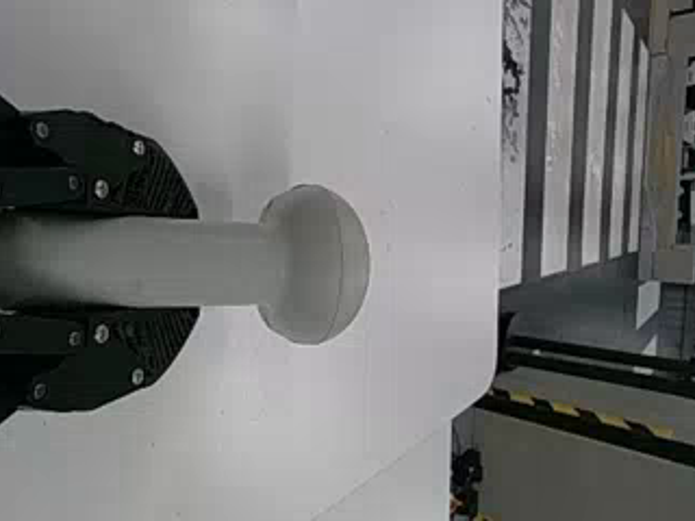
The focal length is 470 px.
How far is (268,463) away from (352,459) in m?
0.089

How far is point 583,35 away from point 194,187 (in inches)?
149.90

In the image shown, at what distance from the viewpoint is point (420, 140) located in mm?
400

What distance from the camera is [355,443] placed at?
356mm

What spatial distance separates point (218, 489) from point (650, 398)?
2426 mm

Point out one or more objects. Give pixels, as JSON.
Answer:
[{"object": "scanner", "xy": [311, 263]}]

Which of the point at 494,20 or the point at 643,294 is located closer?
the point at 494,20

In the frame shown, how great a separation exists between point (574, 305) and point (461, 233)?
3461mm

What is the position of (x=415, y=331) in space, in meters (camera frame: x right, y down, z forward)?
(0.059, 0.062, 0.413)

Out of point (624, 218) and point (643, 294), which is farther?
point (643, 294)

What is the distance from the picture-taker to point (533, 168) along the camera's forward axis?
2.712 m

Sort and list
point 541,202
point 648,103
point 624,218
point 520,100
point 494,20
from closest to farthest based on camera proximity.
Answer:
point 494,20
point 520,100
point 541,202
point 624,218
point 648,103

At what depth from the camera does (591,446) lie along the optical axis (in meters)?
1.949

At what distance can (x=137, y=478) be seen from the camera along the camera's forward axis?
0.738 feet

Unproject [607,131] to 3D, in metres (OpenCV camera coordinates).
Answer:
(2.177, -1.087, 3.947)

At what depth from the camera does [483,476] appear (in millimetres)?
2234

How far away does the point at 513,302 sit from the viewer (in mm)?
2616

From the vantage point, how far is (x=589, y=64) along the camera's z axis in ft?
11.286
